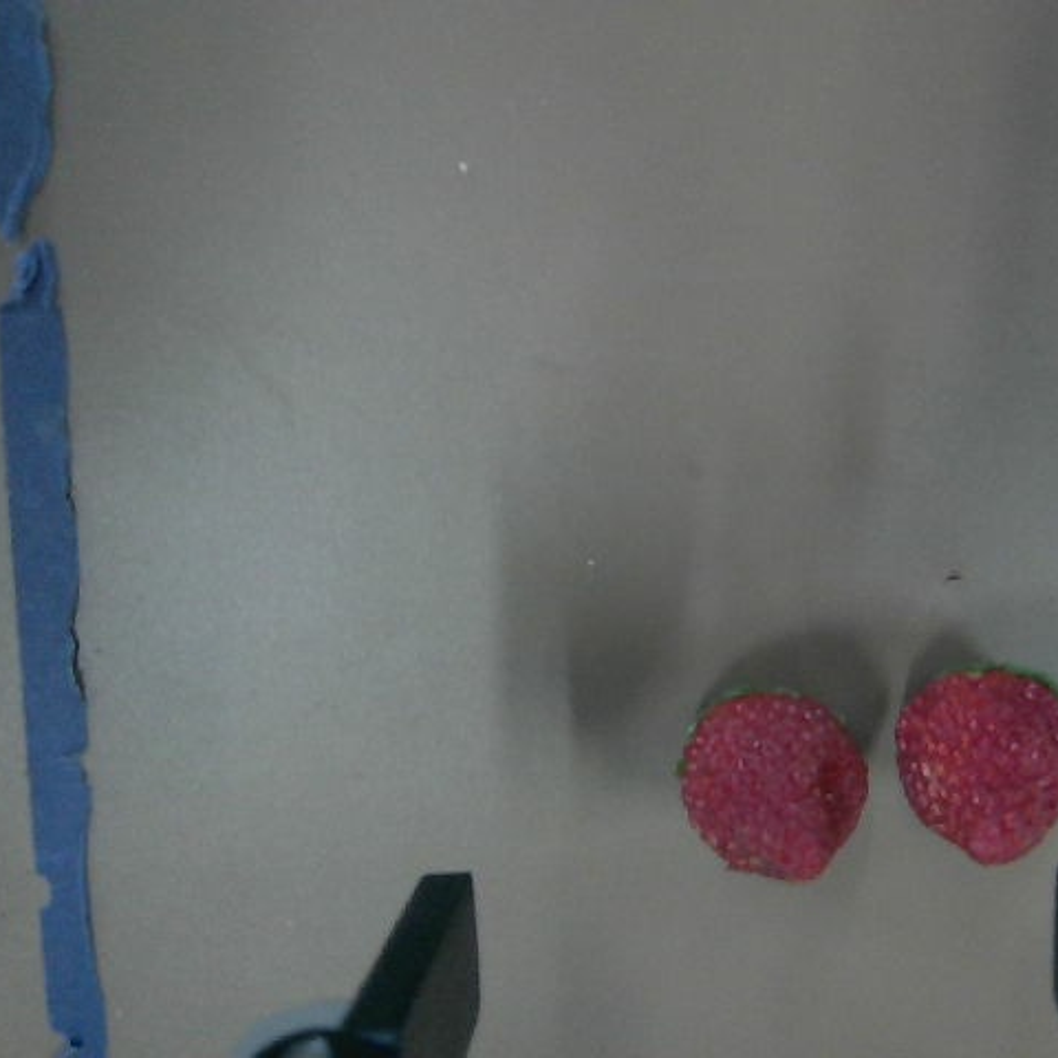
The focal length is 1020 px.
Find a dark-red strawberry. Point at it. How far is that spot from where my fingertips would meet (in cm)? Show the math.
Where the fingertips would meet: at (759, 900), depth: about 16.0 cm
Dark-red strawberry: at (990, 748), depth: about 16.6 cm
Forward = object depth - fingertip depth = 16.6 - 16.0 = 0.6 cm
Right of the fingertips: about 3.8 cm
Down from the fingertips: about -2.3 cm
Total distance = sqrt(forward^2 + right^2 + down^2) = sqrt(0.6^2 + 3.8^2 + (-2.3)^2) = 4.5 cm
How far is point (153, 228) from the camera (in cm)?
15.2
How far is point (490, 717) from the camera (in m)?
0.179
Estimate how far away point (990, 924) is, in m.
0.205
